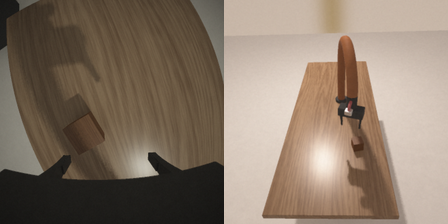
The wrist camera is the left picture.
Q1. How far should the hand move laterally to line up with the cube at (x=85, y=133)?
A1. 4.2 cm left.

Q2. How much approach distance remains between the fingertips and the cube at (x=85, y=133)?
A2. 8.8 cm.

